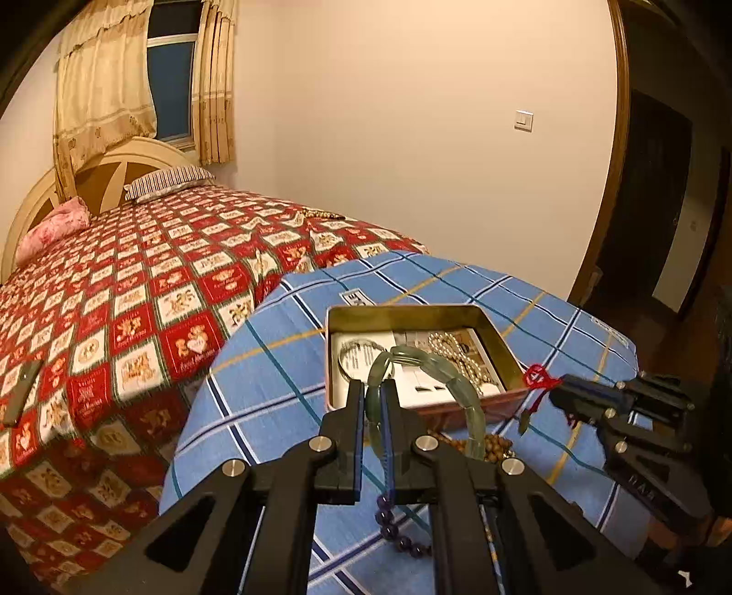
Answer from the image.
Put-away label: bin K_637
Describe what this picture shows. A gripper holds a pale green bangle over a table with a blue checked cloth and an open tin of jewellery, with a bed under a red patterned cover behind it and another gripper at the right.
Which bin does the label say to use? Bin K_637
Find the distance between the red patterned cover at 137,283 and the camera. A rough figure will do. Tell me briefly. Roughly 43cm.
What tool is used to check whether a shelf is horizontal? A spirit level
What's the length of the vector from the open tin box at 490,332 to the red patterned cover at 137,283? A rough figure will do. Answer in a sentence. I'd say 64cm.
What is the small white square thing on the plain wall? It is a light switch.
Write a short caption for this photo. A robot gripper handles jewellery at a table in a bedroom.
